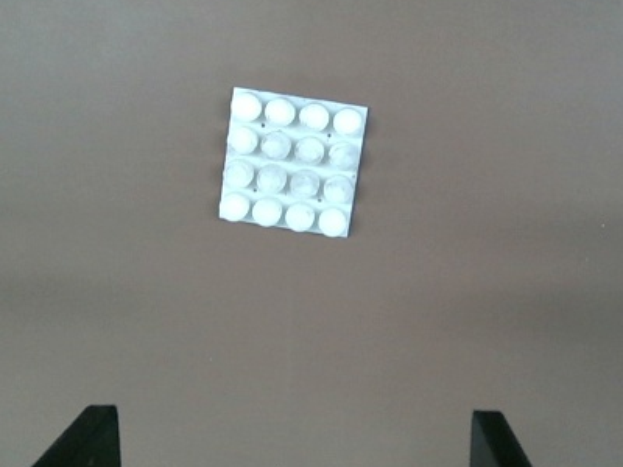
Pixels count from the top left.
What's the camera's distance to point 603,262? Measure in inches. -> Approx. 22.9 in
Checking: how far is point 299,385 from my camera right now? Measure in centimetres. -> Approx. 63.9 cm
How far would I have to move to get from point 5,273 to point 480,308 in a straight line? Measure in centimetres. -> Approx. 48.7 cm
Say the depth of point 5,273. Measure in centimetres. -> Approx. 63.6 cm
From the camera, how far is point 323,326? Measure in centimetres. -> Approx. 62.2 cm
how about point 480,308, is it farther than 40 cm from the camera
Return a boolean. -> True
